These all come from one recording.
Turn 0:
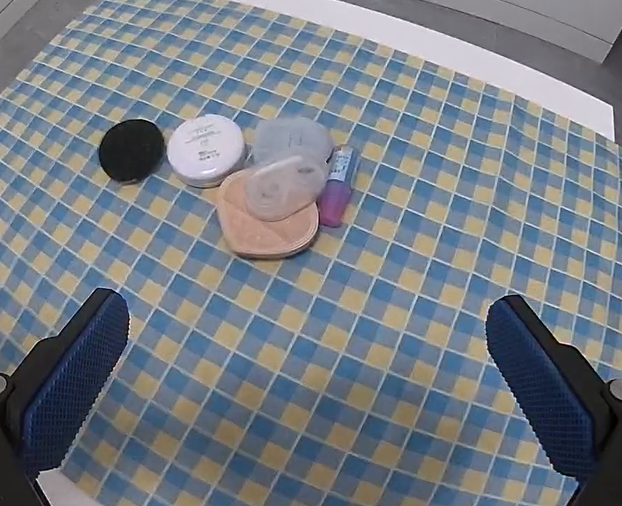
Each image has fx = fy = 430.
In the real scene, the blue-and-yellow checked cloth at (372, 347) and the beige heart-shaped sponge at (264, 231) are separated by 3.9 inches, point to point.
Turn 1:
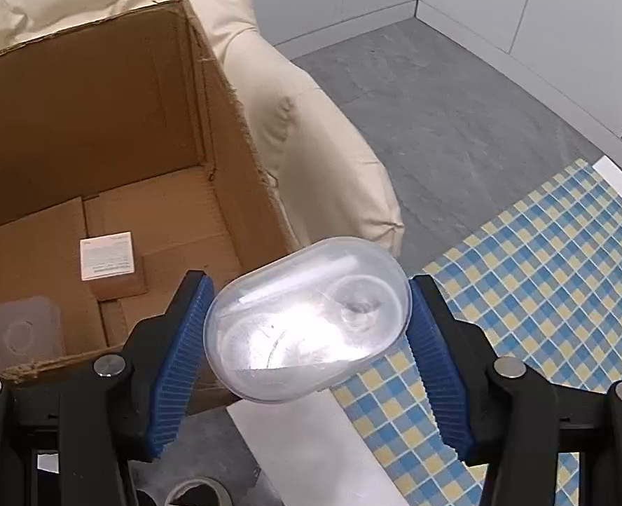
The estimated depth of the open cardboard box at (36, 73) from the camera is 11.6 inches.
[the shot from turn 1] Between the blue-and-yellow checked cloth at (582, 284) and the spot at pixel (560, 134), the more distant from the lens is the spot at pixel (560, 134).
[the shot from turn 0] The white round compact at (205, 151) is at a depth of 11.4 inches.
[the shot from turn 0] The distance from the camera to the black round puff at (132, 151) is 11.7 inches.
